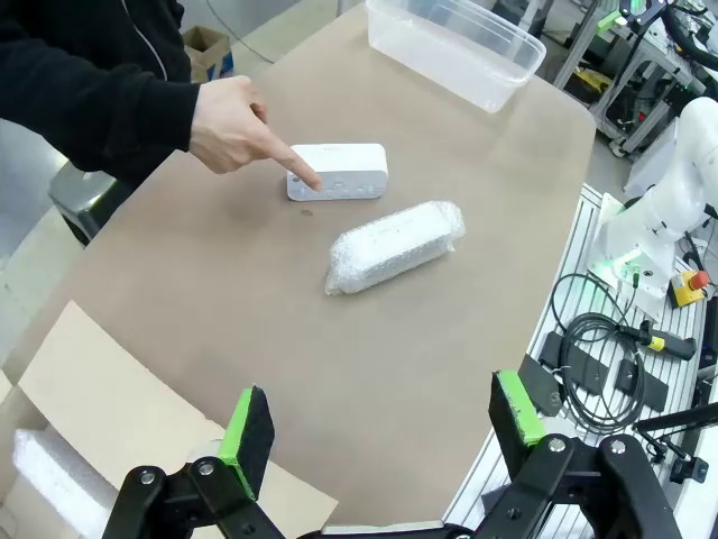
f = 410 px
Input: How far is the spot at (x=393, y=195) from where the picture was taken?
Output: Roughly 58.5 centimetres
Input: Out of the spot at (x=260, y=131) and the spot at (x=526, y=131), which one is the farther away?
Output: The spot at (x=526, y=131)
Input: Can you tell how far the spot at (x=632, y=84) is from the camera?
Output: Roughly 180.2 centimetres
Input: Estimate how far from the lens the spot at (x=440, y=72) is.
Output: Roughly 66.2 centimetres
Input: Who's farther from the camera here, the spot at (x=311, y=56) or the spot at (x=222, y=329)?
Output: The spot at (x=311, y=56)
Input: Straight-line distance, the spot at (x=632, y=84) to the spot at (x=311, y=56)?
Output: Roughly 213.5 centimetres
